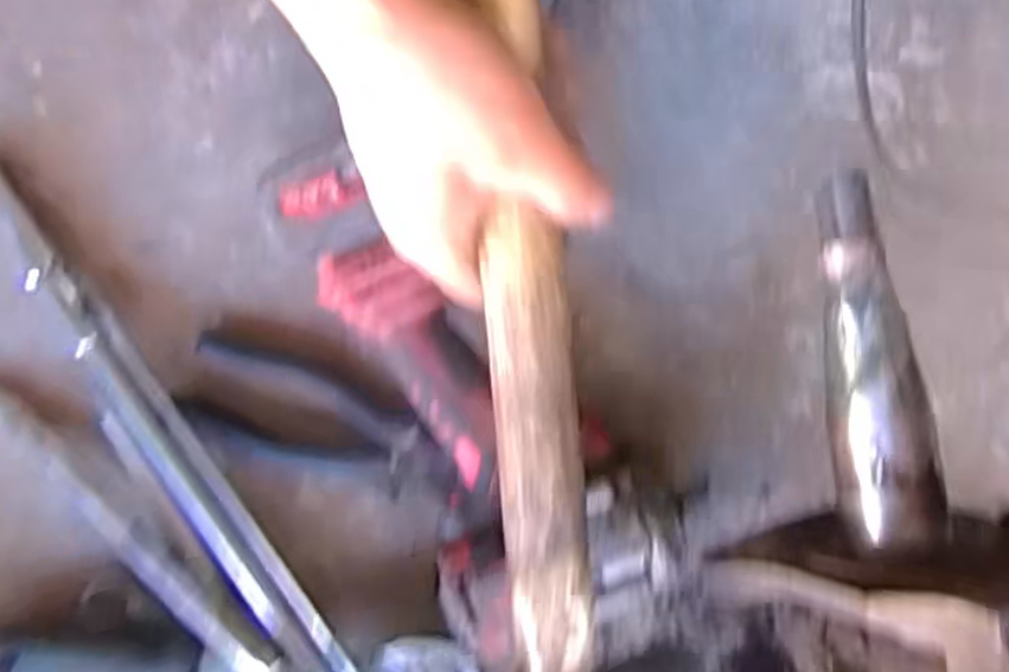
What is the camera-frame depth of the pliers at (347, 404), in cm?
46.9
